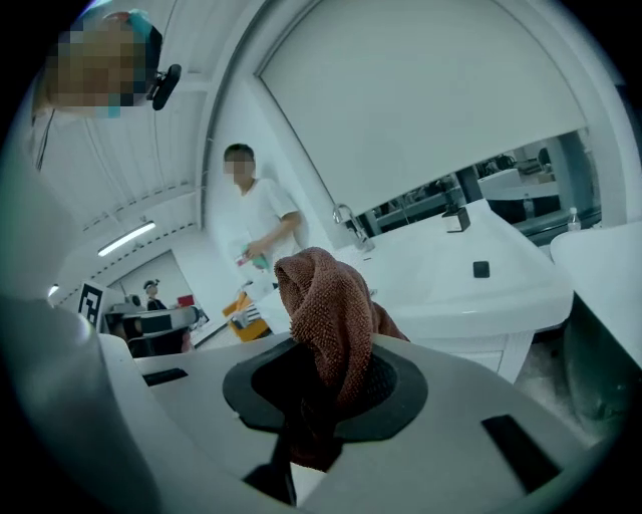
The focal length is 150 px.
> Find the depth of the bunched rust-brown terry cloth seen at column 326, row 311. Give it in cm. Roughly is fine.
7
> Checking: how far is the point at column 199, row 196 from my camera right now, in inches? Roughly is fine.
86
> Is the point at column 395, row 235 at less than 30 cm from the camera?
No.
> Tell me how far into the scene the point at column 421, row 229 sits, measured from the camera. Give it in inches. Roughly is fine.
20
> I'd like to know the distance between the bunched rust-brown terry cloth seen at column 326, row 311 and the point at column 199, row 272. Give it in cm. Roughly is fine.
447
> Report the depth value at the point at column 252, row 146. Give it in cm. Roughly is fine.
98
